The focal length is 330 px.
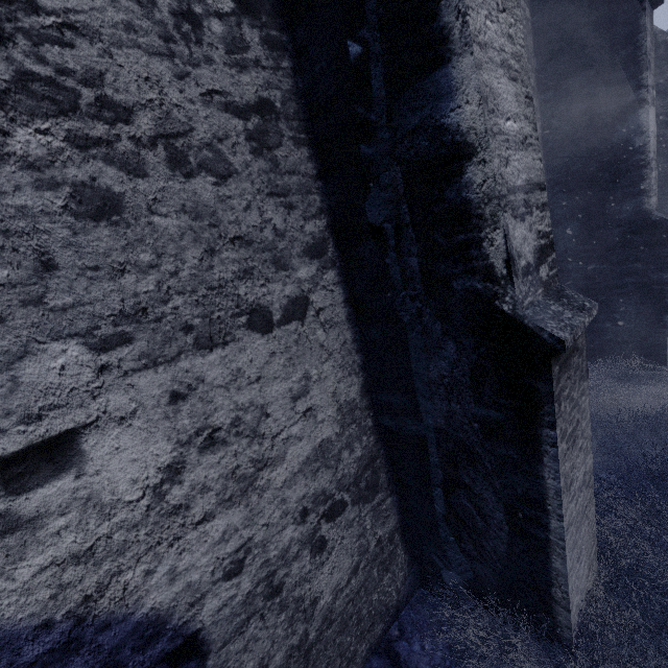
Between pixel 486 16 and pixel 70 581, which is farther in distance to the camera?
pixel 486 16

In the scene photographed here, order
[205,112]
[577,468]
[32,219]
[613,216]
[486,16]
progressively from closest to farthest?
1. [32,219]
2. [486,16]
3. [205,112]
4. [577,468]
5. [613,216]

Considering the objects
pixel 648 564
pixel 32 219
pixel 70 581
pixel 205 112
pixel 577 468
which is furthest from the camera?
pixel 648 564

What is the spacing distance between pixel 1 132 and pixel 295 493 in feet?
6.90

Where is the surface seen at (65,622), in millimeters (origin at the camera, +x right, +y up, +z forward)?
(-1057, -1135, 1313)

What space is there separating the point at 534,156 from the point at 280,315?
1.59 meters

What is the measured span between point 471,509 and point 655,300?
171 inches

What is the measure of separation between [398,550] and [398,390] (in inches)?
55.4

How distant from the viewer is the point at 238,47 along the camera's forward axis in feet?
5.76

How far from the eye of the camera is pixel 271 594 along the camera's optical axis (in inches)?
75.6

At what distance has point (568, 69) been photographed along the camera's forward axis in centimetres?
429

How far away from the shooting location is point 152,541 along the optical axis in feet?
4.97

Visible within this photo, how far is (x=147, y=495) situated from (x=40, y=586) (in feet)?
1.41

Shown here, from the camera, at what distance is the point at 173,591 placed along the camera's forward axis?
1574mm

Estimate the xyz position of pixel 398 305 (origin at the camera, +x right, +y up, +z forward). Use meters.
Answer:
(0.39, 0.17, 2.03)

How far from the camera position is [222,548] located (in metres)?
1.73

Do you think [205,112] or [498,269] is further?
[205,112]

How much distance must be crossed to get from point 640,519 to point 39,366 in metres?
3.89

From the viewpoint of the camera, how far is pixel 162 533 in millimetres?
1539

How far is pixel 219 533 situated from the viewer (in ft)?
5.63

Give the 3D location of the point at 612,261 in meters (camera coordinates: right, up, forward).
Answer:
(3.83, 1.00, 4.59)

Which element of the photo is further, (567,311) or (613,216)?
(613,216)

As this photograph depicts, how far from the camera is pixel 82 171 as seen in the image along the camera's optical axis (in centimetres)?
133
